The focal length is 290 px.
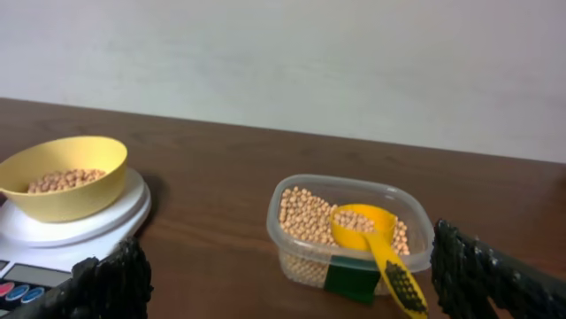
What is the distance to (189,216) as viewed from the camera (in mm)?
370

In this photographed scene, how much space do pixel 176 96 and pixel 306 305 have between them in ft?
1.666

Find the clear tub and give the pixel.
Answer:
(305,260)

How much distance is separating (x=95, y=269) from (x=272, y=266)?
25.6cm

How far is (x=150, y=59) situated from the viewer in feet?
1.939

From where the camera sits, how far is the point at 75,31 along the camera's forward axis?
580 mm

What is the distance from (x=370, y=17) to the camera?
518 mm

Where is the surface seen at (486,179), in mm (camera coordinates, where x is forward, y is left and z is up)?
(522, -379, -39)

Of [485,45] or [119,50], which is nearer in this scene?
[485,45]

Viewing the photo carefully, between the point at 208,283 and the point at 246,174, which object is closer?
the point at 208,283

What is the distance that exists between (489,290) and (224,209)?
34.6cm

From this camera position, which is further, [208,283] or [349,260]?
[208,283]

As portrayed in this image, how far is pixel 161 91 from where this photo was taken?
0.620m

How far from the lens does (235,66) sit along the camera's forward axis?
1.907 ft

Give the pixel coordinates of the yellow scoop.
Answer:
(363, 225)

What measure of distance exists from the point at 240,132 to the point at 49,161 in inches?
13.13

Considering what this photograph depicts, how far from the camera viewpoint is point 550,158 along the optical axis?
0.608m

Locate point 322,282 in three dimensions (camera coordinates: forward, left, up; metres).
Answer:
(0.277, -0.041, -0.120)

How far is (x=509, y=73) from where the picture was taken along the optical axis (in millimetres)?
539
